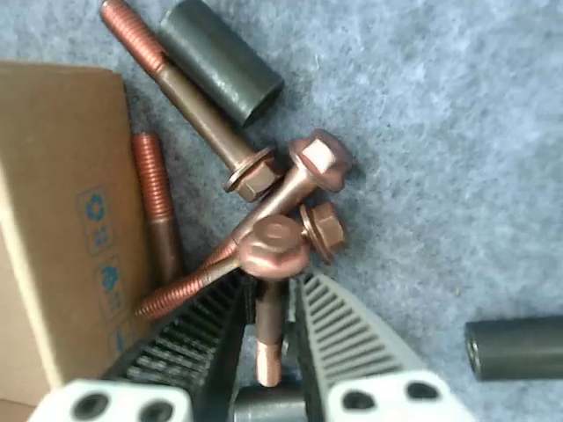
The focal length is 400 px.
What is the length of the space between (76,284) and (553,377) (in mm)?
139

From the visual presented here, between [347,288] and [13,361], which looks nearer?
[347,288]

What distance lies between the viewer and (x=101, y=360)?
120mm

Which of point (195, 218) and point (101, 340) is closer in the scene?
point (101, 340)

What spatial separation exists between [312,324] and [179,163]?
0.074 metres

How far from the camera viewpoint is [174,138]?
0.445 ft

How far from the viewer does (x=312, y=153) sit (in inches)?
4.36

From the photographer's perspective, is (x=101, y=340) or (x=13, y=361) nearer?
(x=101, y=340)

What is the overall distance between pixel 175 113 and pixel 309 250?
0.064 metres

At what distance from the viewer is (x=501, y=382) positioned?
133 millimetres

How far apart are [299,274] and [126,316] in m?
0.061

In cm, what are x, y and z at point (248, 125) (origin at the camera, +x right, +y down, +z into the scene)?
(-1.0, -2.6, 11.9)

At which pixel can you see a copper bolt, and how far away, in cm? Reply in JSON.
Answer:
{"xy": [274, 249], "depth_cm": 10.3}

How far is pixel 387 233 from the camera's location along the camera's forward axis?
5.00 inches

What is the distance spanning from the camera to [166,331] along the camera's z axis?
96mm

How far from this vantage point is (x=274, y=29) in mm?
117

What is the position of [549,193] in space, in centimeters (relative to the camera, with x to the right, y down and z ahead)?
(7.5, -0.5, 11.2)

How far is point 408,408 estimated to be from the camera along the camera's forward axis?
72mm

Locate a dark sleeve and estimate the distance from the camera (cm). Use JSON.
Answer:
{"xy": [221, 60], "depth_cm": 11.0}
